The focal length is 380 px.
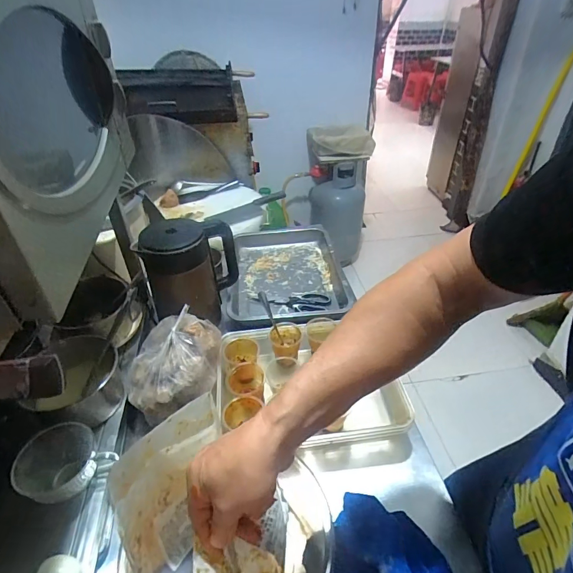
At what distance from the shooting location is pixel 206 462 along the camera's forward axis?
1.140ft

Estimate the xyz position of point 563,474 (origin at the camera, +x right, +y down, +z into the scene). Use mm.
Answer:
(210, 142, 288)

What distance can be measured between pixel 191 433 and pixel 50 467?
0.234m

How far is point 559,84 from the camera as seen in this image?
1897 millimetres

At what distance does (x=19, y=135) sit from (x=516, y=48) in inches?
79.44

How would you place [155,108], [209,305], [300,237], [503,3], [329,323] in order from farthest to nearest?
[503,3] → [155,108] → [300,237] → [209,305] → [329,323]

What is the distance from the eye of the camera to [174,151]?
128.4 centimetres

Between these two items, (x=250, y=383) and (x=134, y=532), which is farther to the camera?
(x=250, y=383)

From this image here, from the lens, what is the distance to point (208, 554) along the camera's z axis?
1.213 feet

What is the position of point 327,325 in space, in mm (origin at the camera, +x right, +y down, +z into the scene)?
(83, 79, 757)

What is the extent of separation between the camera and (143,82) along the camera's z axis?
154.2 cm

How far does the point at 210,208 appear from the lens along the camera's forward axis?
119.0 centimetres

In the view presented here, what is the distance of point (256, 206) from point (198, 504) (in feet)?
3.199

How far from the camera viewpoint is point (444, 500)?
0.570 m

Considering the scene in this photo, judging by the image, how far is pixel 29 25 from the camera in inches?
15.71

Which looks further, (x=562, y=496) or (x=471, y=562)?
(x=471, y=562)

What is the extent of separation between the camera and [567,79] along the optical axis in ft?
6.205

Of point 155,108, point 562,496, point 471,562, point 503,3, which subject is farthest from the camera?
point 503,3

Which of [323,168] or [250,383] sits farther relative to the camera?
[323,168]

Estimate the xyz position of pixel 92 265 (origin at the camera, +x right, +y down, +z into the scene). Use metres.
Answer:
(-0.405, -0.043, 0.780)

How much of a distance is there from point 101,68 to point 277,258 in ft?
2.128

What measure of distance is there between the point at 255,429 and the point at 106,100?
48.0 cm

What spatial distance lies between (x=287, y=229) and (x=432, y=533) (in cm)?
81.1
